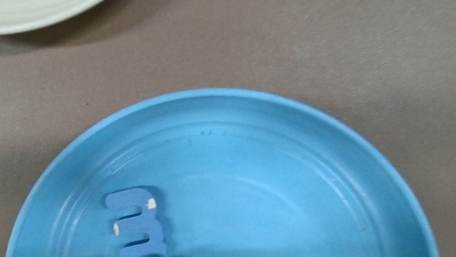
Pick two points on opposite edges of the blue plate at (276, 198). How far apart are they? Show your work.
True span: about 17.7 cm
Edges: (30, 193), (436, 249)
Apparent span = sqrt((436 - 30)^2 + (249 - 193)^2) = 410 px
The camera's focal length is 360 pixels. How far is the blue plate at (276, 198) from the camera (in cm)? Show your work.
Distance = focal length * true span / apparent span = 360 * 17.7 / 410 = 15.5 cm
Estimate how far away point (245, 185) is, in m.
0.173
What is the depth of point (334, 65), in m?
0.170
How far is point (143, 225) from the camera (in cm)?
17.1
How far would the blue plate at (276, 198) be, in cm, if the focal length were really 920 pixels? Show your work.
Distance = focal length * true span / apparent span = 920 * 17.7 / 410 = 39.7 cm
